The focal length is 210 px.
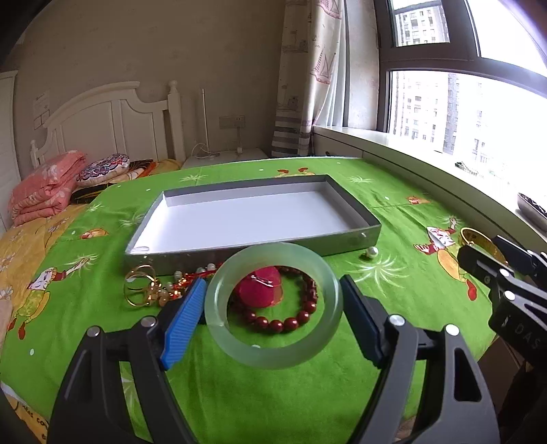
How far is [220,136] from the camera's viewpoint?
1.332 m

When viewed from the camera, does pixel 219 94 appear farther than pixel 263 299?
Yes

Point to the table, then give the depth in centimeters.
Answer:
(274,393), 11.1 centimeters

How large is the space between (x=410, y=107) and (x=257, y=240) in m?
1.107

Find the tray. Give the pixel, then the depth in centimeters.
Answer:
(255, 219), 29.7 centimeters

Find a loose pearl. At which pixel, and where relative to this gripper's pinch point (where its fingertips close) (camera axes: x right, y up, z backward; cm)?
(373,252), offset (11.5, 0.4, -9.1)

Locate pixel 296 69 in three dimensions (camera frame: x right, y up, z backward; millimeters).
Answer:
(132, 865, -938)

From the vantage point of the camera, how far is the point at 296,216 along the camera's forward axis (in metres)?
0.302

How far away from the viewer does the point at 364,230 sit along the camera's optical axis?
0.729 feet

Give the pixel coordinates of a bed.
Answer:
(44, 191)

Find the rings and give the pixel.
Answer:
(138, 290)

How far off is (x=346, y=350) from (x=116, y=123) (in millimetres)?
1683

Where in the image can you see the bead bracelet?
(291,321)

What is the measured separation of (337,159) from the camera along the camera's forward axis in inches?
23.25

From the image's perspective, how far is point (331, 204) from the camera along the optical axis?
33.3 cm

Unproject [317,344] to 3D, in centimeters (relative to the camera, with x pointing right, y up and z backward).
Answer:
(2.1, -5.6, -8.7)

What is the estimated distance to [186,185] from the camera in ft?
1.410

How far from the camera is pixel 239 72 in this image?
1.126m

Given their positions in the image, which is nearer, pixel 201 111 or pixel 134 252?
pixel 134 252

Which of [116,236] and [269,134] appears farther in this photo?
[269,134]

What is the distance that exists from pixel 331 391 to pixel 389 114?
126.5cm

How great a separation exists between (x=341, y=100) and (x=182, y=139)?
102.9 cm

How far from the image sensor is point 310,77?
77.4cm
